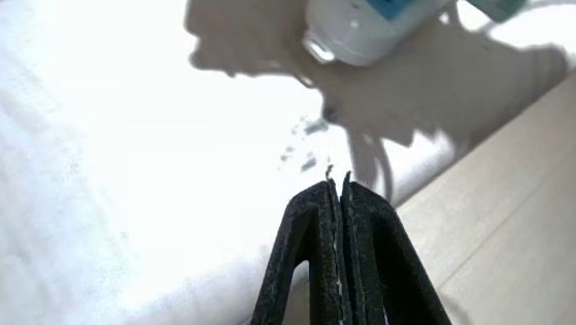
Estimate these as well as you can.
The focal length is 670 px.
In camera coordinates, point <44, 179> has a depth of 32.9cm.
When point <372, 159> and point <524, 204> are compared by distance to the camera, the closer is point <372, 159>.
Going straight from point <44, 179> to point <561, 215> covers 118.1cm.
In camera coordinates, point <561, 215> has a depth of 131.3cm.
